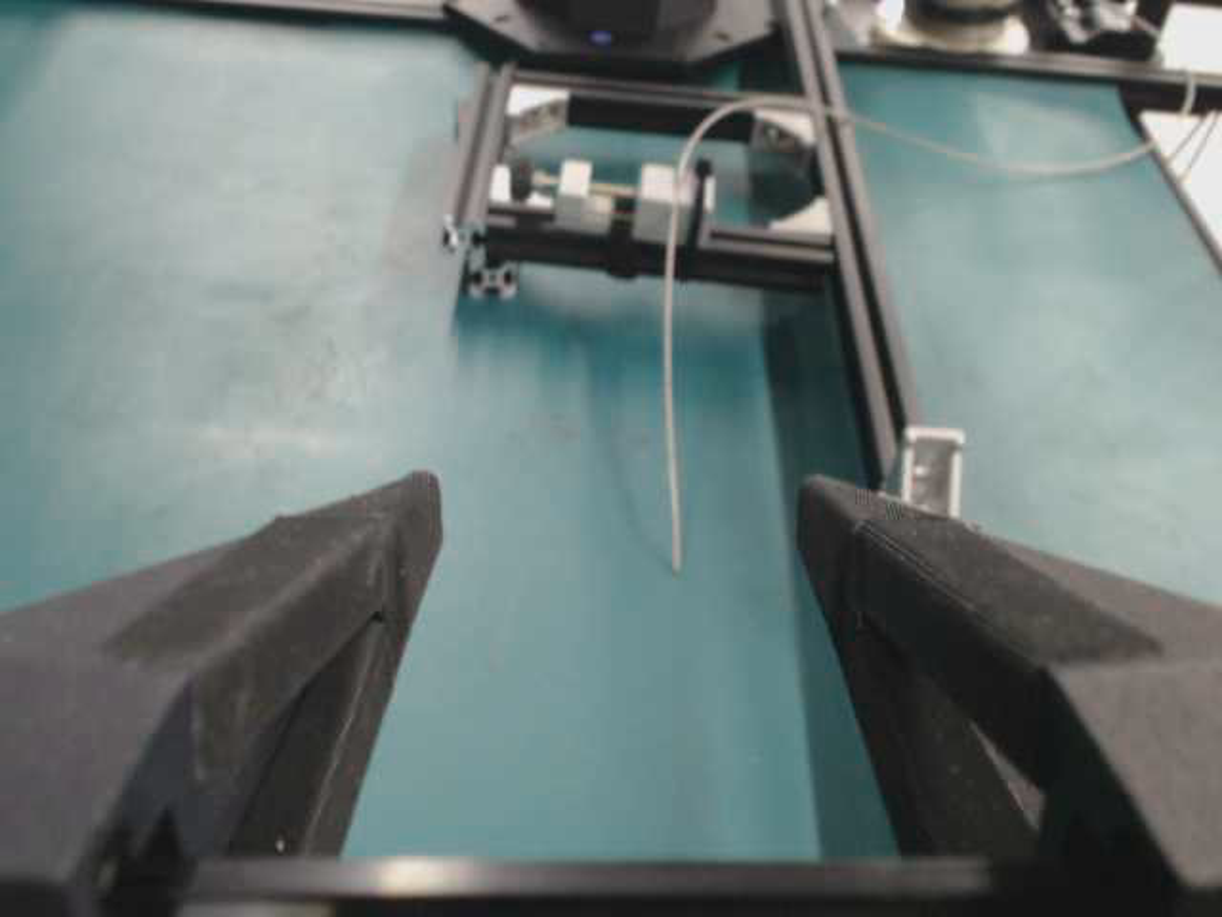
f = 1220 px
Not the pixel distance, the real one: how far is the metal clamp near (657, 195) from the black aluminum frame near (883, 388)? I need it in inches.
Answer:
Around 5.0 inches, point to point.
